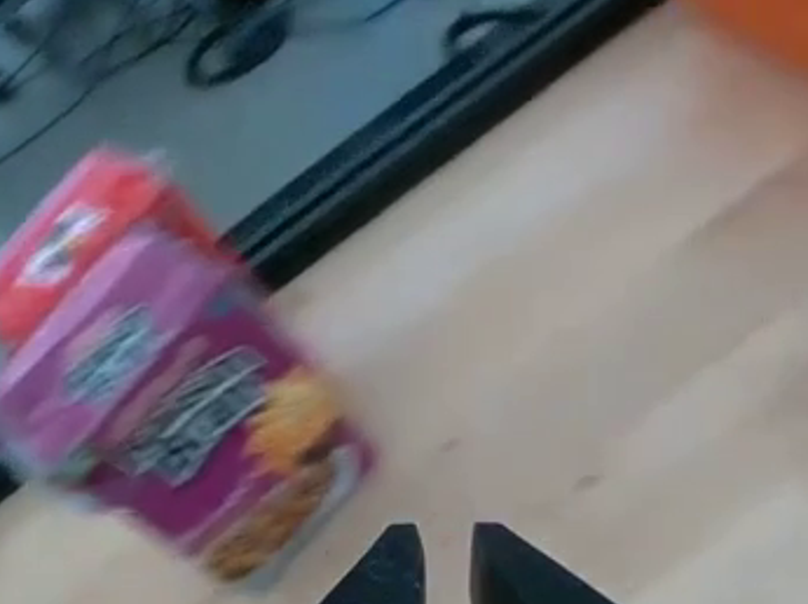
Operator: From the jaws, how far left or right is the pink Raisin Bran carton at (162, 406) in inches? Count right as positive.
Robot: -2.6
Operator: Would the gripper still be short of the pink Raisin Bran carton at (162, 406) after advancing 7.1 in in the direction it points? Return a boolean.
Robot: False
